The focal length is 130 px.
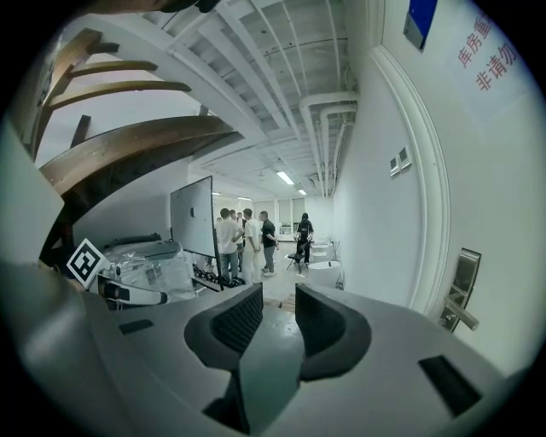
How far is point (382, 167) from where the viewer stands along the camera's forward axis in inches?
25.82

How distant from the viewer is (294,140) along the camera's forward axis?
5.304ft

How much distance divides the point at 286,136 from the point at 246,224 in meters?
1.794

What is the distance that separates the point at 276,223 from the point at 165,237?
145.95 inches

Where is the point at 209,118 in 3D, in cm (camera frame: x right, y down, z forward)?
(-66.1, -101.8, 101.2)

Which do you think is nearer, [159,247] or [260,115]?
[159,247]

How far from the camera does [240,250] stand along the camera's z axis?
2.721 m

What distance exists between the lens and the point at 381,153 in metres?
0.627

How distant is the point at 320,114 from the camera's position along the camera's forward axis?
104.7 centimetres

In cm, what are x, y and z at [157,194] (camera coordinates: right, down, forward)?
(-187.8, -40.7, 160.9)

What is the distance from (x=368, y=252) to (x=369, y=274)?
0.207m

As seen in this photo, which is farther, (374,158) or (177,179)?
(177,179)

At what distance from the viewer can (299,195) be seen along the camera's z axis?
4674 millimetres

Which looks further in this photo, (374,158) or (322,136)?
(322,136)

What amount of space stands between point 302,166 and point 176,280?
10.708 feet

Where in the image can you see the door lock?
(461, 292)

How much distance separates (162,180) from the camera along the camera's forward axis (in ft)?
5.508

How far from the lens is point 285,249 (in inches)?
198.16
